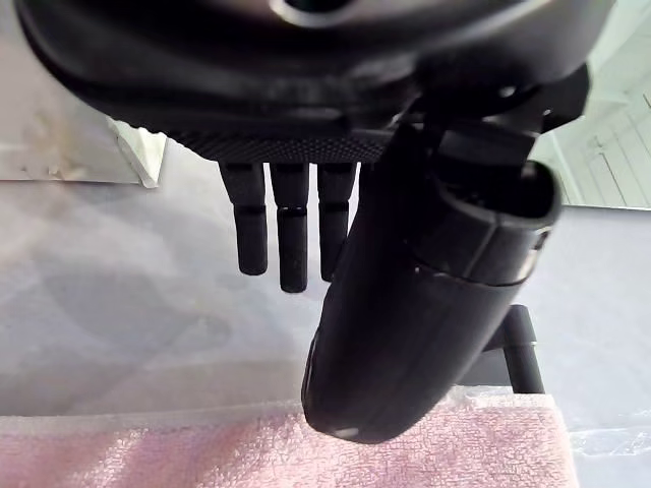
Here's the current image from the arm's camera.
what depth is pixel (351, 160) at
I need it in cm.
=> Depth: 7.4 centimeters.
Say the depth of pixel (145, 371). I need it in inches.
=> Somewhere near 6.7 inches.
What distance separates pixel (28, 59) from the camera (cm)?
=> It's roughly 13.2 centimeters from the lens.
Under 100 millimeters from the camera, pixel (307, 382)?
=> Yes
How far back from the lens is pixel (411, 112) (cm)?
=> It's 5.1 centimeters away.
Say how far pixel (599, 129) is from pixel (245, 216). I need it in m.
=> I'd say 0.284 meters.
